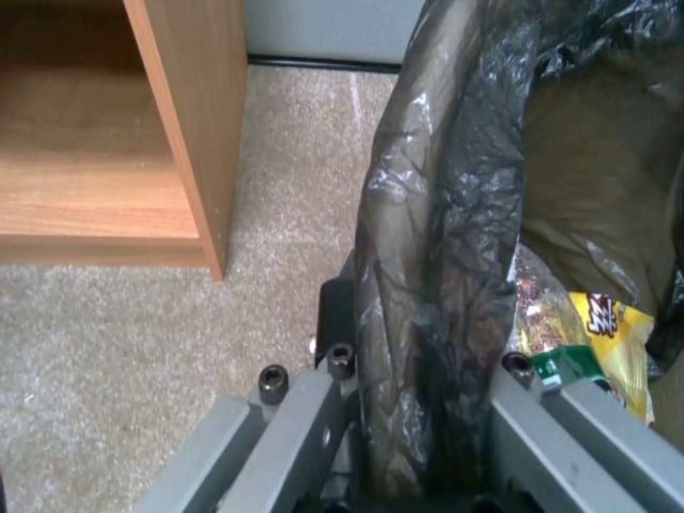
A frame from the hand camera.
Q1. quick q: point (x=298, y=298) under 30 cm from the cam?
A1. Nope

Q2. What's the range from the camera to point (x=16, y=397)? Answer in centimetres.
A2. The distance from the camera to point (x=16, y=397) is 38.0 cm.

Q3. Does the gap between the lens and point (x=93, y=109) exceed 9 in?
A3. Yep

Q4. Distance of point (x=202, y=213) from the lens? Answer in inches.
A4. Along the camera's viewing axis, point (x=202, y=213) is 14.4 in out.

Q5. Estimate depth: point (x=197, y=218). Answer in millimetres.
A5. Measured from the camera, point (x=197, y=218) is 371 mm away.

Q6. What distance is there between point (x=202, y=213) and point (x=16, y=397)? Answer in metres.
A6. Point (x=202, y=213) and point (x=16, y=397) sit about 0.261 m from each other.

